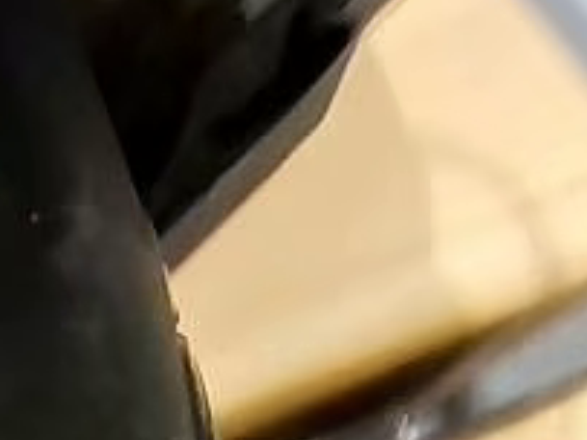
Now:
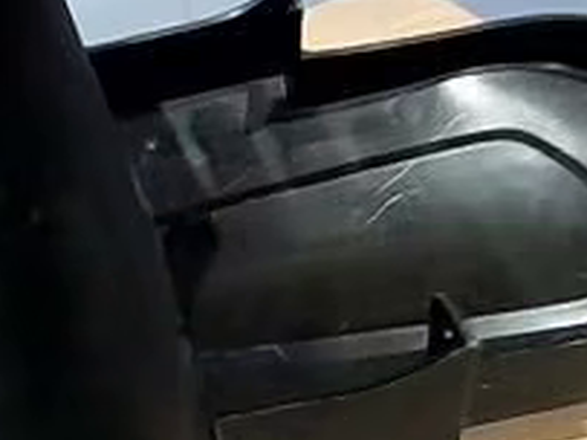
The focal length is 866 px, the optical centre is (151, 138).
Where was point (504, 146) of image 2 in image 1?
out of view
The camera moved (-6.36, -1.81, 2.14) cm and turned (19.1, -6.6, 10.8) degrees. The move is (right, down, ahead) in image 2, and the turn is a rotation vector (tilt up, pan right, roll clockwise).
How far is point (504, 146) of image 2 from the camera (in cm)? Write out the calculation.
In image 1: out of view, so can't triangulate
Depth ≈ 25.7 cm
